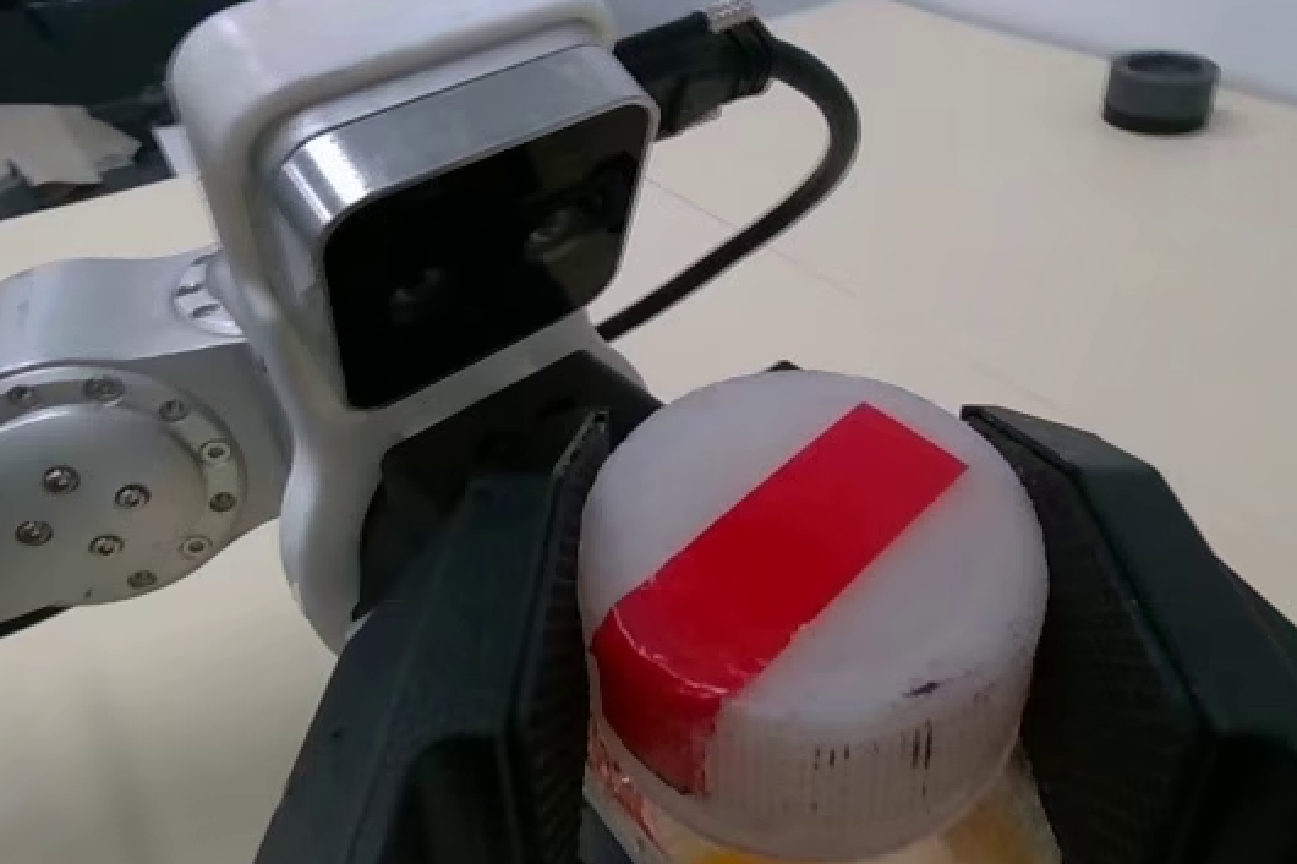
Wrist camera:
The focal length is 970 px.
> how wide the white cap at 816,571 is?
Just about 0.035 m.
